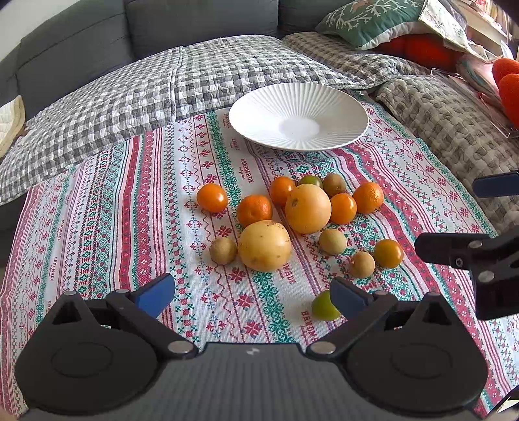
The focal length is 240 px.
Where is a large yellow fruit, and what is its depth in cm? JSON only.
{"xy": [263, 243], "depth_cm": 22.2}
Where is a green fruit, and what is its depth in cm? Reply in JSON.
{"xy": [323, 310], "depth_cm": 18.8}
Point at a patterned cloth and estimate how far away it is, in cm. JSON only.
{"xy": [121, 220], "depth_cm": 28.7}
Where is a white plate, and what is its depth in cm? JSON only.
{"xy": [300, 117], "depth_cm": 40.3}
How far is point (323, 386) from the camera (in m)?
0.045
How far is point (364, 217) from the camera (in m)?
0.265
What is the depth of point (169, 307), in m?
0.214
